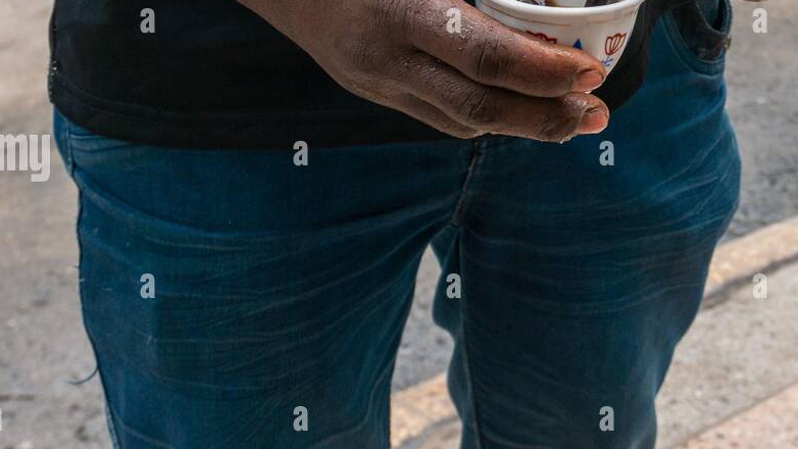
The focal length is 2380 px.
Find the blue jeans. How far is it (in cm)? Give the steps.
Pixel: (332, 291)
Opposite edges: (98, 354), (725, 227)
Apparent span = √((725 - 98)² + (354 - 227)²) = 640 px
Physical span ≈ 31.8 cm
Depth = focal length × physical span / apparent span = 2380 × 31.8 / 640 = 118.3 cm
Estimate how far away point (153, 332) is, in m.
1.121
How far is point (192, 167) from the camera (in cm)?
111.3
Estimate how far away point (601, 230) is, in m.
1.200
